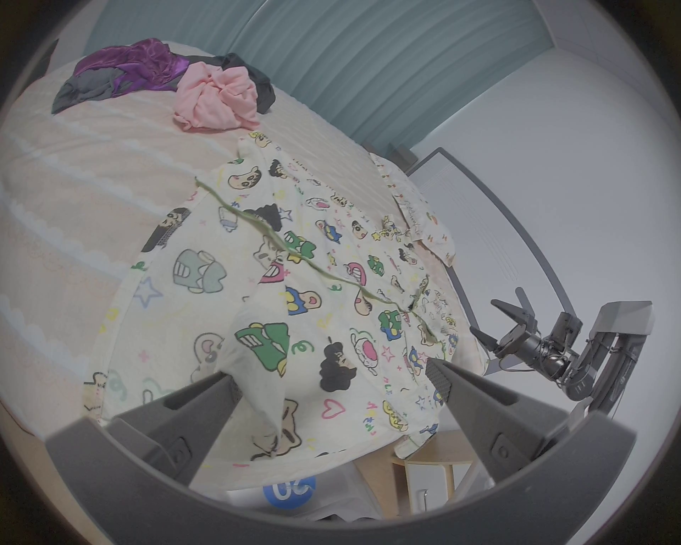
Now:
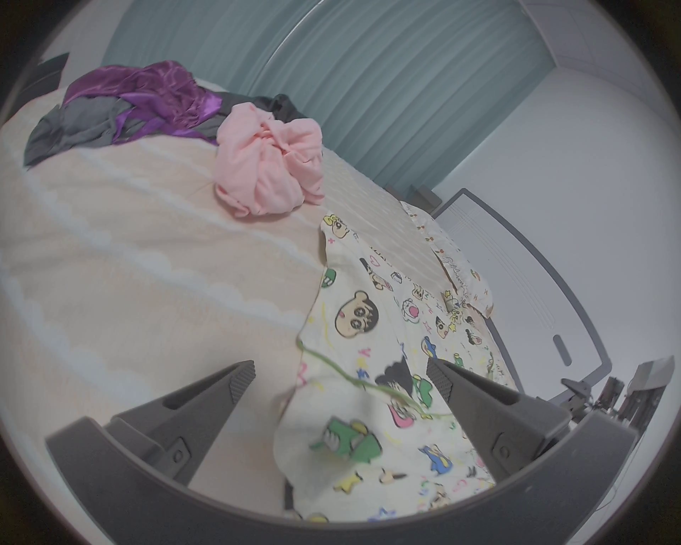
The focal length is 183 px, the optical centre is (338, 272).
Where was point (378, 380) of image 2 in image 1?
[246, 211]
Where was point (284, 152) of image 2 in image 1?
[220, 89]
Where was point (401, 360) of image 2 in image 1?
[272, 205]
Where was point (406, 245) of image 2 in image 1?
[353, 178]
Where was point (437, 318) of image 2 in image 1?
[355, 222]
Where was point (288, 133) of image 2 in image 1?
[223, 77]
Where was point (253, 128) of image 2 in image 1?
[200, 76]
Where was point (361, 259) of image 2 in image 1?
[274, 159]
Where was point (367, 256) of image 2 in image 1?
[284, 161]
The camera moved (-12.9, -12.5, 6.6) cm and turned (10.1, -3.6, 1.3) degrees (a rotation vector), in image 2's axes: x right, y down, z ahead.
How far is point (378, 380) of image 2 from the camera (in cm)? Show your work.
Match in image 1: (246, 211)
Lens distortion: too large to triangulate
Estimated depth ≈ 14.1 cm
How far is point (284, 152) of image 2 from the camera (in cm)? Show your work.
Match in image 1: (220, 89)
Lens distortion: too large to triangulate
Estimated depth ≈ 19.1 cm
